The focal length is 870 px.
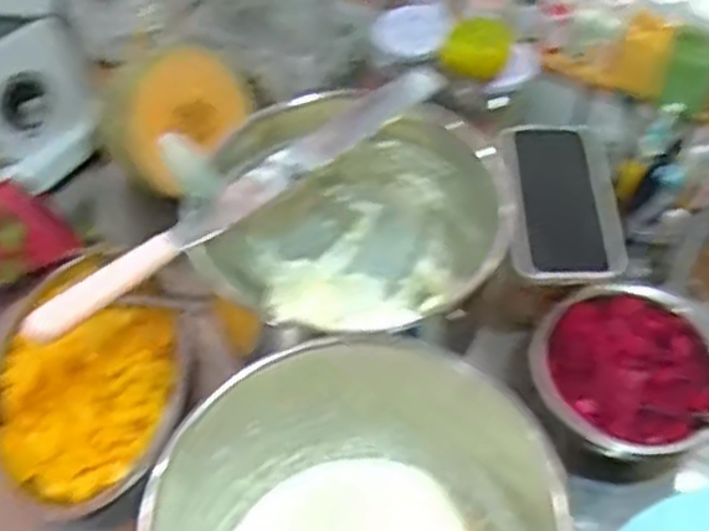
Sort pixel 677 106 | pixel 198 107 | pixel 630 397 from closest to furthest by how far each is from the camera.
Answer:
pixel 630 397
pixel 677 106
pixel 198 107

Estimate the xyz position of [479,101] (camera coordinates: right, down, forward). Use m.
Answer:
(0.122, -0.160, 0.848)

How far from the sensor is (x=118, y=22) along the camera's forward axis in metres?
0.966

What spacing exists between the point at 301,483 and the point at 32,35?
512mm

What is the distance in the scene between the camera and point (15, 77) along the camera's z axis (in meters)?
0.861

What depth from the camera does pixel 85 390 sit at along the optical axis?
744 mm

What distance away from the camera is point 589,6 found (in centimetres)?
80.6

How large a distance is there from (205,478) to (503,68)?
0.446 m

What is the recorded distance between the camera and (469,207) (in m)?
0.674

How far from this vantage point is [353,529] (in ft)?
2.328

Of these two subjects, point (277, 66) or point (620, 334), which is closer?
point (620, 334)

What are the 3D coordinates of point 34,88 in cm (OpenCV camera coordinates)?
(-31.7, -17.5, 87.1)

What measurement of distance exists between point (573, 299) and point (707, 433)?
0.495 ft

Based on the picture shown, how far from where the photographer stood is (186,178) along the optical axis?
63.3 centimetres

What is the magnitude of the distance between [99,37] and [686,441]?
28.17 inches

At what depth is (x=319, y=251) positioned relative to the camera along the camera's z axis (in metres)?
0.811

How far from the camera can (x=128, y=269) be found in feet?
1.946

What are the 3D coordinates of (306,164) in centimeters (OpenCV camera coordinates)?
(-3.6, -7.6, 65.6)

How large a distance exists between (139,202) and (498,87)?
42.7 cm

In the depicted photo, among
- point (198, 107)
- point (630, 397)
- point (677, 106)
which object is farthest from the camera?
point (198, 107)

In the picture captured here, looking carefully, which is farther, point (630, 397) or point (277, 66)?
point (277, 66)

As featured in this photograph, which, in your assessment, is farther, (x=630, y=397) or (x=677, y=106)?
(x=677, y=106)

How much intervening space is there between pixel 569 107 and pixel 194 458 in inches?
20.73
